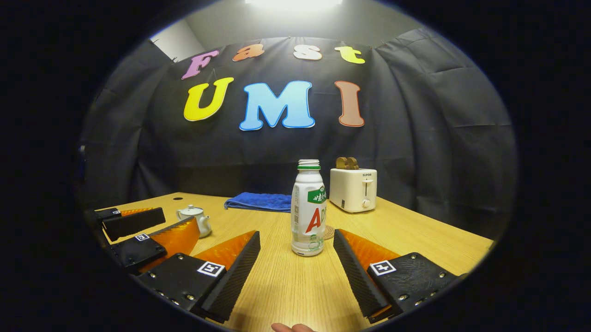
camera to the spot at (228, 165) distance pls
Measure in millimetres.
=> 595 mm.
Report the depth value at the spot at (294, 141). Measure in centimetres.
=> Close to 59.0 cm.
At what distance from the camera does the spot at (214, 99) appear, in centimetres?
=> Roughly 55.9 cm from the viewpoint.
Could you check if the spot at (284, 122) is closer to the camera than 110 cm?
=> Yes.
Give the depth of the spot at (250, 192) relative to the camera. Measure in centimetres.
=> Somewhere near 60.3 cm.
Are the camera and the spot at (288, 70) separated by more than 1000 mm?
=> No.
